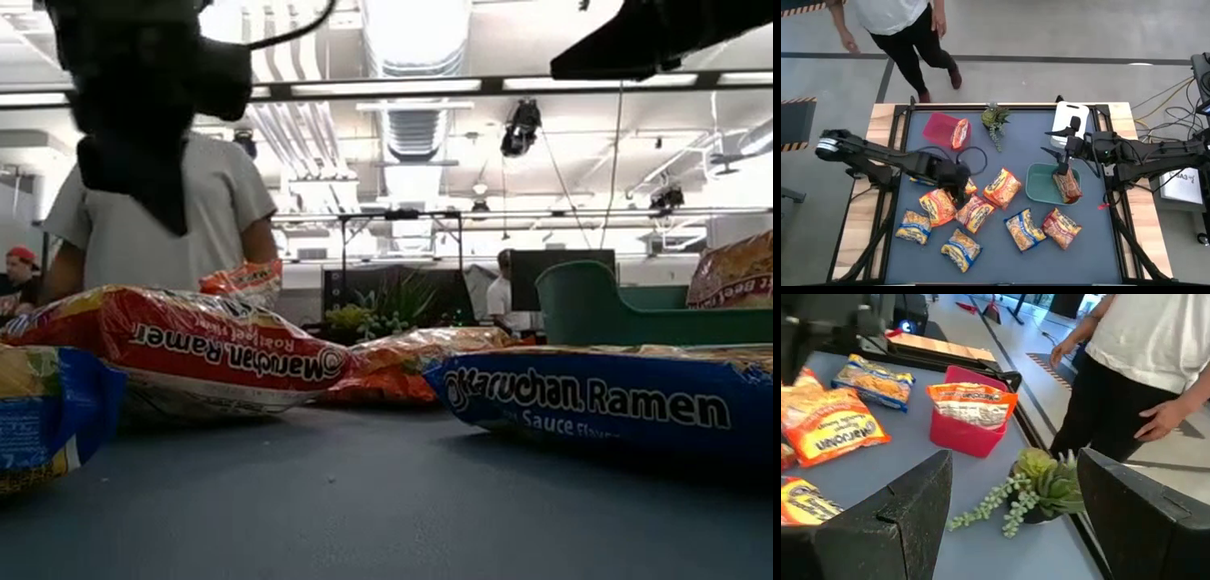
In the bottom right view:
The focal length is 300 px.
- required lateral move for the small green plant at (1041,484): right
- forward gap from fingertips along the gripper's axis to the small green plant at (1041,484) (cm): 24.1
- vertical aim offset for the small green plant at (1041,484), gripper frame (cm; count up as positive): -16.8
